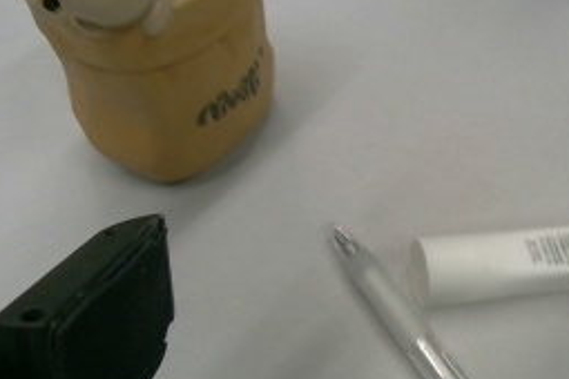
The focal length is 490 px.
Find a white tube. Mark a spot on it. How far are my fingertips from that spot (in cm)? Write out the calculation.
Where the fingertips would meet: pixel (367, 239), depth: about 11.4 cm
White tube: pixel (474, 268), depth: about 16.3 cm
Ahead = object depth - fingertip depth = 16.3 - 11.4 = 4.9 cm
Right of the fingertips: about 4.0 cm
Down from the fingertips: about 1.3 cm
Straight-line distance = sqrt(ahead^2 + right^2 + down^2) = sqrt(4.9^2 + 4.0^2 + 1.3^2) = 6.5 cm
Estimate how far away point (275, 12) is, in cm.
26.5
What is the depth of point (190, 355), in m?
0.167
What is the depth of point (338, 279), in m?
0.183
